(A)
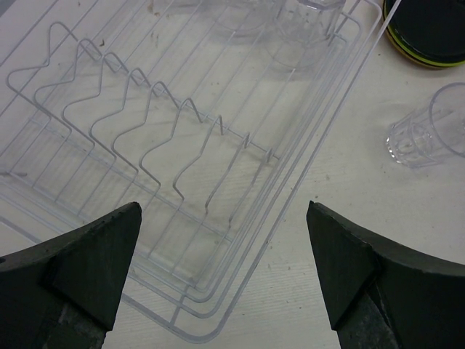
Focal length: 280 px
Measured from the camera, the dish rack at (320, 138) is 362 mm away.
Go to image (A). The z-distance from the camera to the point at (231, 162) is 348 mm.
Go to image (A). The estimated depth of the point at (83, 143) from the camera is 339 mm.
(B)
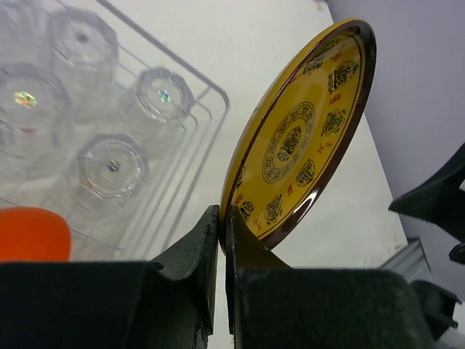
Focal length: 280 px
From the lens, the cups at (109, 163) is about 264 mm away.
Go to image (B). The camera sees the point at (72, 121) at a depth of 357 mm.
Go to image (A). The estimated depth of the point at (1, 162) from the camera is 325 mm.
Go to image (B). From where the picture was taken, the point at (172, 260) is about 77 mm away.
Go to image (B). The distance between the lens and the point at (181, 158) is 431 mm.
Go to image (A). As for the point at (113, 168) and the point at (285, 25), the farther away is the point at (285, 25).
